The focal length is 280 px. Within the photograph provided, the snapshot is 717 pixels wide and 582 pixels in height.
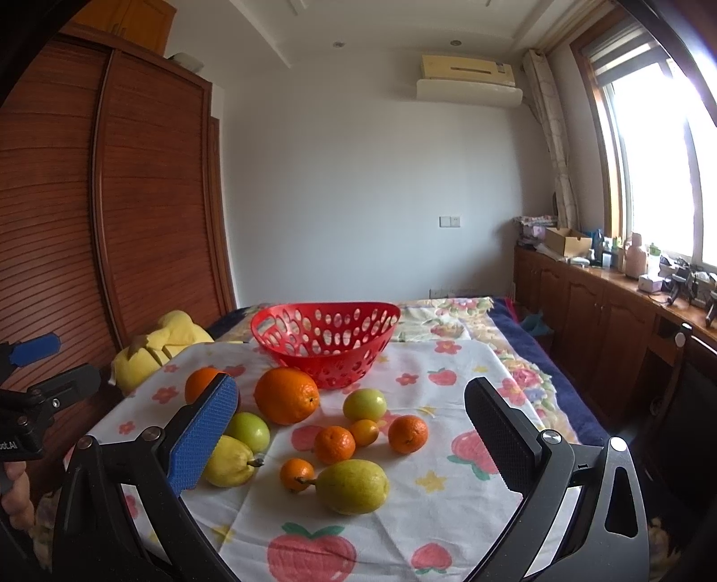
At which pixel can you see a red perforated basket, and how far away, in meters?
(325, 343), 0.543 meters

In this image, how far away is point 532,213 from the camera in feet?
6.249

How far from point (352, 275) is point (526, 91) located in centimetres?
231.2

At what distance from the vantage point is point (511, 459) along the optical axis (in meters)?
0.065

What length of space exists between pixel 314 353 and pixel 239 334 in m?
0.798

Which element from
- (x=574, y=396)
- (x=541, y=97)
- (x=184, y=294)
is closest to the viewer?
(x=574, y=396)

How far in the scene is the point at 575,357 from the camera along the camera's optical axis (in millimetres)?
1183

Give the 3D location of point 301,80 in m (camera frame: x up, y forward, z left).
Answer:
(1.884, 1.847, 0.432)

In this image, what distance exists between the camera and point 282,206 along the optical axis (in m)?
2.220

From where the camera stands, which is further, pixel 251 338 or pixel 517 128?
pixel 517 128

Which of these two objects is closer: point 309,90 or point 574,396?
point 574,396

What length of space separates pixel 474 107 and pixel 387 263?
157.1 centimetres

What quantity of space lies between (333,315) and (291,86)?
235.5 centimetres

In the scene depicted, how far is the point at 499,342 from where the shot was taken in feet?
3.365

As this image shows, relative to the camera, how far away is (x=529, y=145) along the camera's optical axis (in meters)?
1.728

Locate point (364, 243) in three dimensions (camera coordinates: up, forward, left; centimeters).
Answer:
(42.5, 222.1, -10.8)

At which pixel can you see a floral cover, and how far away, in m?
(448,314), 1.356 m

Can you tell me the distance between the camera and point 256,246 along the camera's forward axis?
2.358 metres

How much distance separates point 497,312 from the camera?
130.1 centimetres
